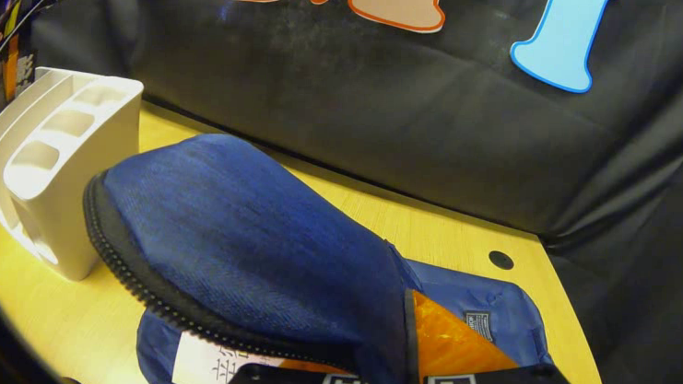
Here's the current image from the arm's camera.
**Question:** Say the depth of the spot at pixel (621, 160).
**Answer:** about 40.3 cm

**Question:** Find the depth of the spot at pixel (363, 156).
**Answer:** about 52.6 cm

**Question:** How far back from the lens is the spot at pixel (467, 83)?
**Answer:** about 40.9 cm

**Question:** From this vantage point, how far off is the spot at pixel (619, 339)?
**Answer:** about 42.2 cm

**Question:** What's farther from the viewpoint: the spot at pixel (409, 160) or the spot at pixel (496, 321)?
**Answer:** the spot at pixel (409, 160)

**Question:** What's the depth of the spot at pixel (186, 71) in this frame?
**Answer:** about 50.4 cm

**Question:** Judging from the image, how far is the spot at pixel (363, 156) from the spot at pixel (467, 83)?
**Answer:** about 23.2 cm

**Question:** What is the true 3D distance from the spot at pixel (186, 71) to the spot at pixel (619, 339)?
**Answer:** about 127.8 cm

